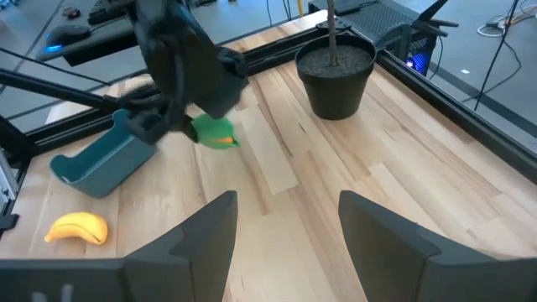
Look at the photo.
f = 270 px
Prompt: So is the dark pot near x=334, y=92 left of the fingers, or right of them?
Response: right

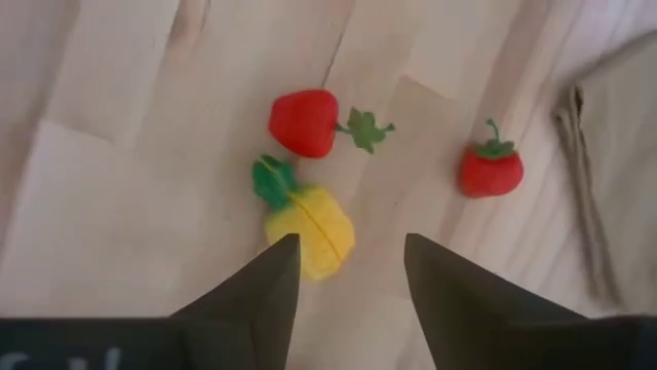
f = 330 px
Prompt: So is the toy pineapple near x=306, y=215 left of the fingers, or right of them?
Response: left

